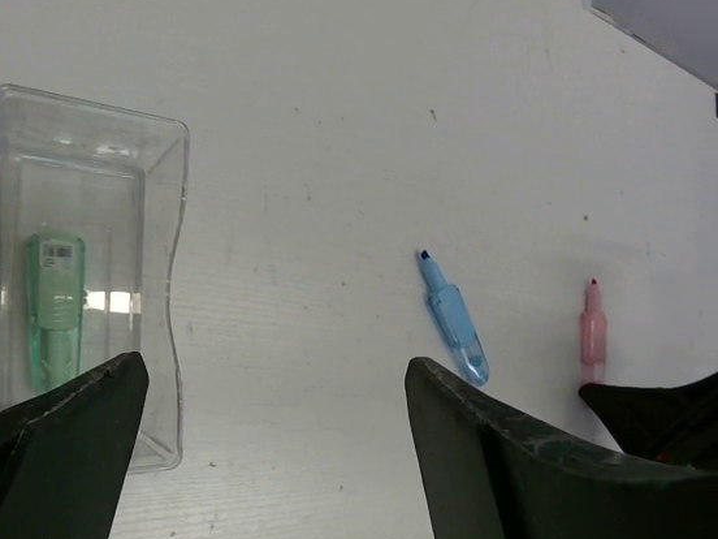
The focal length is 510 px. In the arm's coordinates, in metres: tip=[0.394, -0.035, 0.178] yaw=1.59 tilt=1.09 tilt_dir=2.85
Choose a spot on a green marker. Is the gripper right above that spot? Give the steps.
Green marker: pixel (55, 253)
Where the gripper would land: (142, 369)
Gap right in the picture ≈ -0.050 m
Gap up in the picture ≈ 0.057 m
Picture right, in the arm's axes = (cos(yaw), sin(yaw)) = (cos(1.59), sin(1.59)) = (-0.019, 1.000)
Picture up, in the arm's axes = (-sin(yaw), cos(yaw)) = (-1.000, -0.019)
Move = gap right × picture right + gap up × picture up = -0.050 × (-0.019, 1.000) + 0.057 × (-1.000, -0.019) = (-0.056, -0.051) m
New position = tip + move = (0.394, -0.035) + (-0.056, -0.051) = (0.338, -0.086) m
Distance to move = √((-0.056)² + (-0.051)²) = 0.076 m
Lined up (within 0.02 m)? 0.076 ≥ 0.02, so no
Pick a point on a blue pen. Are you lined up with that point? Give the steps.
Blue pen: pixel (445, 298)
Where the gripper would land: (142, 369)
Gap right in the picture ≈ 0.217 m
Gap up in the picture ≈ 0.053 m
Picture right, in the arm's axes = (cos(yaw), sin(yaw)) = (cos(1.59), sin(1.59)) = (-0.019, 1.000)
Picture up, in the arm's axes = (-sin(yaw), cos(yaw)) = (-1.000, -0.019)
Move = gap right × picture right + gap up × picture up = 0.217 × (-0.019, 1.000) + 0.053 × (-1.000, -0.019) = (-0.057, 0.216) m
New position = tip + move = (0.394, -0.035) + (-0.057, 0.216) = (0.337, 0.181) m
Distance to move = √((-0.057)² + 0.216²) = 0.223 m
Lined up (within 0.02 m)? 0.223 ≥ 0.02, so no
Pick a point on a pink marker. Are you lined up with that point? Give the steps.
Pink marker: pixel (595, 323)
Where the gripper would land: (142, 369)
Gap right in the picture ≈ 0.411 m
Gap up in the picture ≈ 0.044 m
Picture right, in the arm's axes = (cos(yaw), sin(yaw)) = (cos(1.59), sin(1.59)) = (-0.019, 1.000)
Picture up, in the arm's axes = (-sin(yaw), cos(yaw)) = (-1.000, -0.019)
Move = gap right × picture right + gap up × picture up = 0.411 × (-0.019, 1.000) + 0.044 × (-1.000, -0.019) = (-0.052, 0.410) m
New position = tip + move = (0.394, -0.035) + (-0.052, 0.410) = (0.342, 0.375) m
Distance to move = √((-0.052)² + 0.410²) = 0.413 m
Lined up (within 0.02 m)? 0.413 ≥ 0.02, so no
